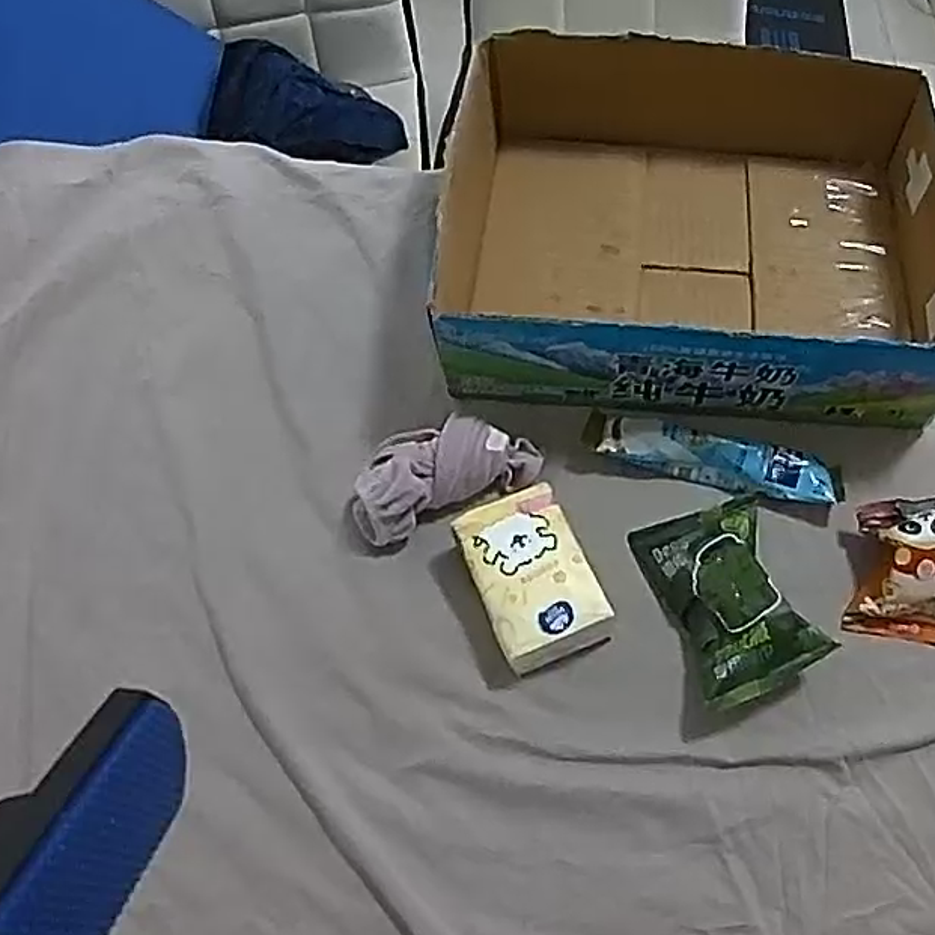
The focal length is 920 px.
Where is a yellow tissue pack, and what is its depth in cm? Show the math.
Position in the image: (535, 583)
Endpoints: (499, 498), (568, 657)
Apparent span = sqrt((568 - 499)**2 + (657 - 498)**2) = 173 px
Real span ~ 9.8 cm
Depth = focal length * real span / apparent span = 920 * 9.8 / 173 = 52.1 cm
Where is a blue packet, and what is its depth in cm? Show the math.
Position in the image: (708, 458)
Endpoints: (590, 432), (843, 495)
Apparent span = sqrt((843 - 590)**2 + (495 - 432)**2) = 261 px
Real span ~ 16.4 cm
Depth = focal length * real span / apparent span = 920 * 16.4 / 261 = 57.8 cm
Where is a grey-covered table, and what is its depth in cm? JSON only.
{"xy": [106, 455], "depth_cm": 56.8}
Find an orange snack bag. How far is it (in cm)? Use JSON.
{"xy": [911, 575], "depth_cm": 51.6}
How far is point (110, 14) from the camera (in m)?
0.866
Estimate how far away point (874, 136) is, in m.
0.658
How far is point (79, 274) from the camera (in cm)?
63.3
